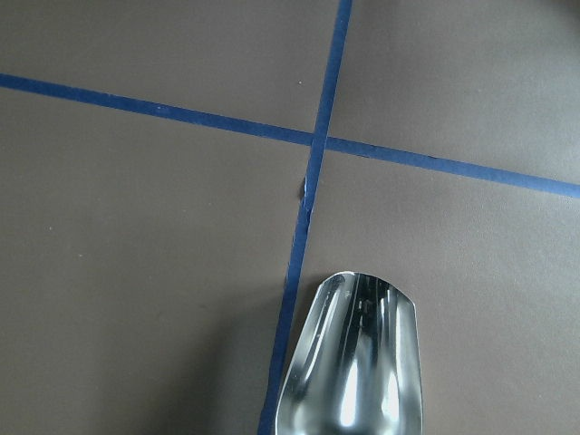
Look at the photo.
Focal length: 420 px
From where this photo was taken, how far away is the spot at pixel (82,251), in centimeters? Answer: Around 31.0cm.
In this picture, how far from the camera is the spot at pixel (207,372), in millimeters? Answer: Around 310mm.
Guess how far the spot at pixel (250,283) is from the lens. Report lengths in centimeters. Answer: Around 31.3cm.
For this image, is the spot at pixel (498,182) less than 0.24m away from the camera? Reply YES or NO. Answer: NO.
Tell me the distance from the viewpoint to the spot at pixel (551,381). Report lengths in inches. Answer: Around 12.5in.
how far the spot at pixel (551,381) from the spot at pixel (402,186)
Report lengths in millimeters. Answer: Around 188mm.
